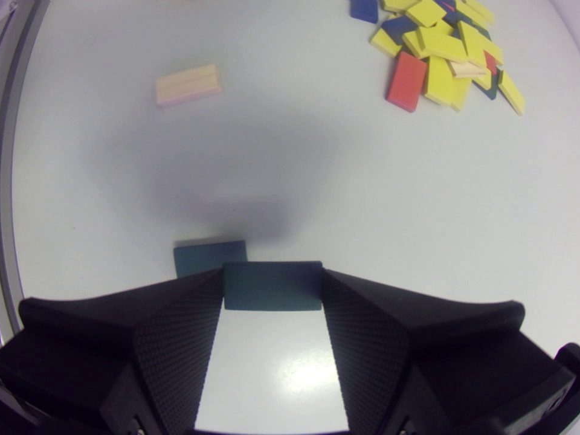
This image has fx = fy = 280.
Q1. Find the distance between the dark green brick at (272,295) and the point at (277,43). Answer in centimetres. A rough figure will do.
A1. 16 centimeters

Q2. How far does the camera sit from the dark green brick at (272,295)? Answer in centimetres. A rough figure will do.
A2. 14 centimeters

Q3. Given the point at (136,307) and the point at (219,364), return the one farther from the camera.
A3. the point at (219,364)

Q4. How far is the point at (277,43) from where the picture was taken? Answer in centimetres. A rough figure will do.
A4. 16 centimeters

